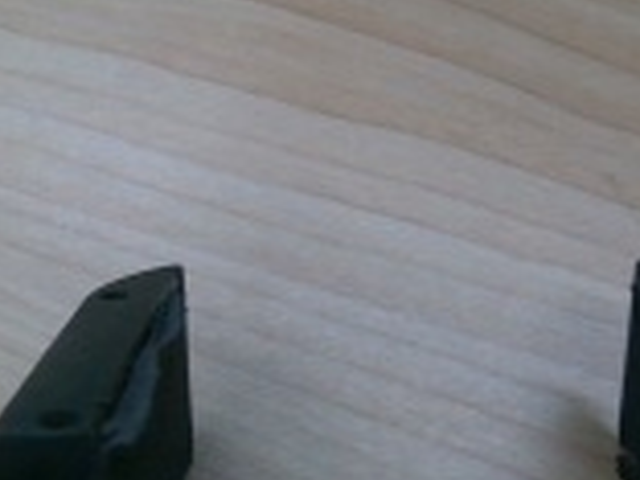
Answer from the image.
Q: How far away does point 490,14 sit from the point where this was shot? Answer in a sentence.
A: Its depth is about 5.8 inches.
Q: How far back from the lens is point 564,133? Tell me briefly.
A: Maybe 5.3 inches.
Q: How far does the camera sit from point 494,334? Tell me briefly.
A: 4.5 inches or so.
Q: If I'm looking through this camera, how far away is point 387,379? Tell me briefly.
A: 4.4 inches, roughly.
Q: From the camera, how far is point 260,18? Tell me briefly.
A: 5.8 inches or so.
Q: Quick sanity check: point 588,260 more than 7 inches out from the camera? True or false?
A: False
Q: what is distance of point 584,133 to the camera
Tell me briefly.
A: Depth: 5.3 inches.
